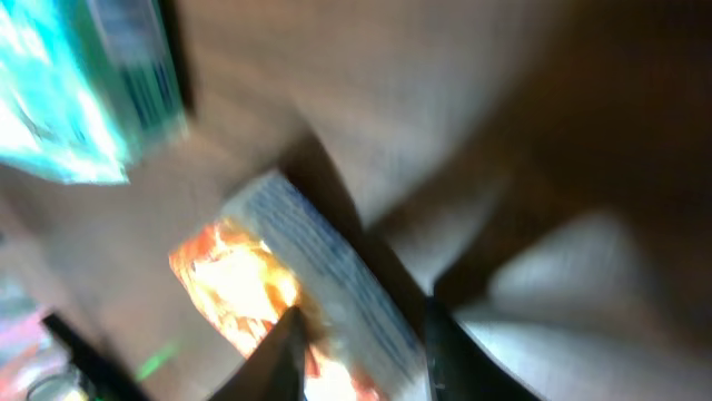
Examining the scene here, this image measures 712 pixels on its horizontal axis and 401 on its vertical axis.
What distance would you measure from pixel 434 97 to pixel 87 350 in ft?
1.986

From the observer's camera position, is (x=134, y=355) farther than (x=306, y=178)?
Yes

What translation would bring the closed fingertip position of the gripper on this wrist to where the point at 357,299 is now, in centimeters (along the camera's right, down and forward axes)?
(0.1, -0.8, 0.3)

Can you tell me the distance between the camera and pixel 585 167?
62 mm

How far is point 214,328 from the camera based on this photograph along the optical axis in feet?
0.650

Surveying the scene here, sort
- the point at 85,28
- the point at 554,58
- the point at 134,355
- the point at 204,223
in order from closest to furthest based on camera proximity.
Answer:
the point at 554,58, the point at 85,28, the point at 204,223, the point at 134,355

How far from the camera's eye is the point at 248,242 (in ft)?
0.289

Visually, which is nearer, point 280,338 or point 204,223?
point 280,338

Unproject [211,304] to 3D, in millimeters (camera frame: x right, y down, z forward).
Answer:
(-44, 33, 112)

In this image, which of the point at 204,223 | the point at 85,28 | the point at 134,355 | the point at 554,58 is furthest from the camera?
the point at 134,355

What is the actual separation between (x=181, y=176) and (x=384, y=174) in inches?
3.59

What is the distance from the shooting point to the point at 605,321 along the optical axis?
7.2 cm

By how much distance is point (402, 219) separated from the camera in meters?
0.089

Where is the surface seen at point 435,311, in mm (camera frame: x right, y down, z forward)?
(19, 26, 83)

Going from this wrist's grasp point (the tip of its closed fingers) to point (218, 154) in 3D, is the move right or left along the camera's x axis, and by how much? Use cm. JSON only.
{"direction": "left", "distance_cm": 4.4}

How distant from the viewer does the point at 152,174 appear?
152 millimetres

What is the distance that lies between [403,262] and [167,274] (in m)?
0.158

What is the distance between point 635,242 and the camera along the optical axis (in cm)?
6.3

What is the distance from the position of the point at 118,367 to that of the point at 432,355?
0.534 meters

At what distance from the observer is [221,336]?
19.8cm

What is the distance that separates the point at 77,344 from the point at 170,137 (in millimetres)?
529

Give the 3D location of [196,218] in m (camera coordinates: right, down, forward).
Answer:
(-0.065, 0.008, 0.149)

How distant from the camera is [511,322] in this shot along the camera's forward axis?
0.280 feet

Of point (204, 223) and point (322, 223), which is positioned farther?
point (204, 223)

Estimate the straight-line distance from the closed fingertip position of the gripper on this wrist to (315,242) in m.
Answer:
0.025

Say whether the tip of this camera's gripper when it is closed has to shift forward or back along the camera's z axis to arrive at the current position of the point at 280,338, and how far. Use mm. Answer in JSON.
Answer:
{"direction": "back", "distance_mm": 21}

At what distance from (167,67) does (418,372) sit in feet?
0.378
